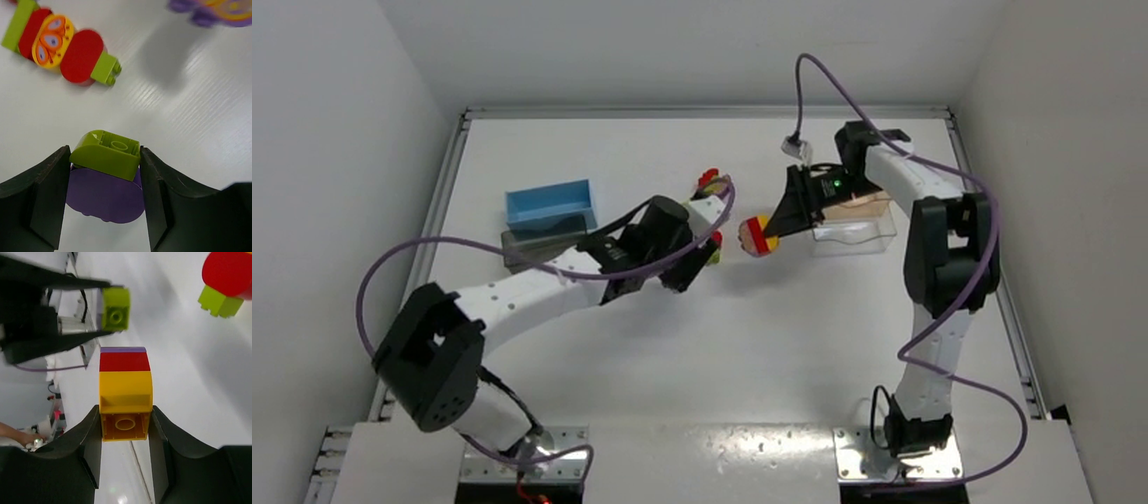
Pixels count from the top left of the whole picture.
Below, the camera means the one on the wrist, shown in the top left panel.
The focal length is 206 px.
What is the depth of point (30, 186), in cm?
7.8
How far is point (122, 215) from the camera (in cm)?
14.7
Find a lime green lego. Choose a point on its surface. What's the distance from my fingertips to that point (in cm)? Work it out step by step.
Where the fingertips would meet: at (104, 151), depth ≈ 14.9 cm
Lime green lego: at (106, 153), depth ≈ 13.6 cm
Ahead = object depth - fingertip depth = 13.6 - 14.9 = -1.3 cm
Right of the fingertips ≈ 0.1 cm
Down from the fingertips ≈ 0.0 cm
Straight-line distance = √(ahead² + right² + down²) = √((-1.3)² + 0.1² + 0.0²) = 1.3 cm
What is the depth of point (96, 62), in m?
0.229
